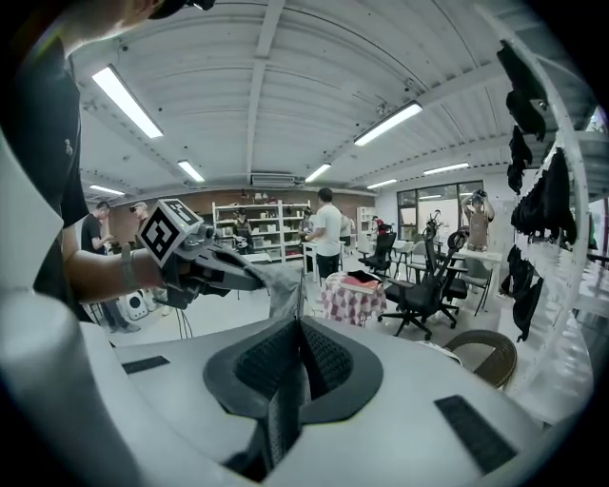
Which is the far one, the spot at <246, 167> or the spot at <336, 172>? The spot at <336, 172>.
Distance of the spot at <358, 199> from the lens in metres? ~4.07 m.
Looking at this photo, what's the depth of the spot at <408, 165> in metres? ~2.58 m.
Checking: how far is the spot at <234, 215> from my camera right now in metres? ~3.29 m.
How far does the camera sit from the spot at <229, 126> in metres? ~1.60 m.
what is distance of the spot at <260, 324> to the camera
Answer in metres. ~0.09 m.
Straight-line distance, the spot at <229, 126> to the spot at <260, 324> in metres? ~2.55 m.
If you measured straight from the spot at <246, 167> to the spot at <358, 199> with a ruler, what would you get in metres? ~3.18 m.
